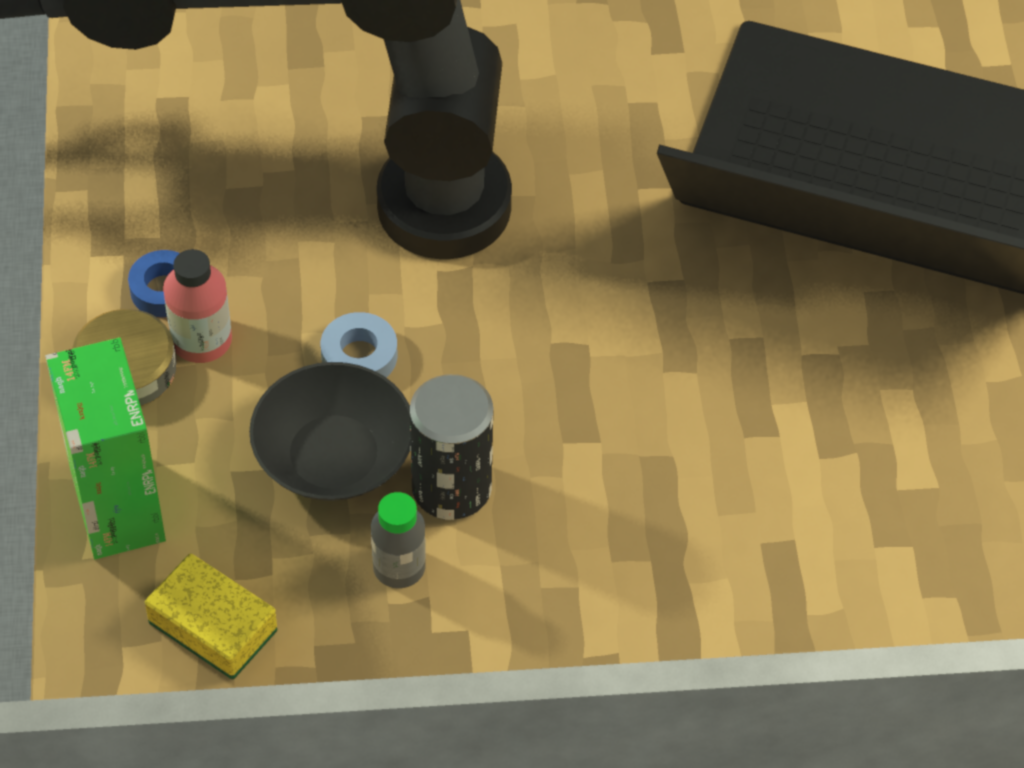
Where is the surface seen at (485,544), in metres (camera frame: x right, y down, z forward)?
(-0.022, 0.131, 2.149)

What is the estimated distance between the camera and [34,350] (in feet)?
10.870

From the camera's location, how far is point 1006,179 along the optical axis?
2.363m

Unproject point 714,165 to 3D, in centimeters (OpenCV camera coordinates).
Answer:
(16.4, -17.7, 214.0)

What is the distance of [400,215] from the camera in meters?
2.298

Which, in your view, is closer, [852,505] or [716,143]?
[852,505]

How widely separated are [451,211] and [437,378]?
0.820ft

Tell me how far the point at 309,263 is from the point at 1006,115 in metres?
0.652

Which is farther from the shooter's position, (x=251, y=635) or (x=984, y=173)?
(x=984, y=173)

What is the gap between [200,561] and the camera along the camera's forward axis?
2094mm

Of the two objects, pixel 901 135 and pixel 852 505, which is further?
pixel 901 135

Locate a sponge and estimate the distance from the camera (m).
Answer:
(211,616), 2.065 m

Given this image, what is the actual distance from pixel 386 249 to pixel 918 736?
862 millimetres

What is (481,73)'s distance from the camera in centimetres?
220.5

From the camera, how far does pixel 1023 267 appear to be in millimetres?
2180

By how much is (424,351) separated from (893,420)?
403 millimetres

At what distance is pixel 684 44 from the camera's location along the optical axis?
246.6 cm

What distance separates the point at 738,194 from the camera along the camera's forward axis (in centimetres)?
223.0
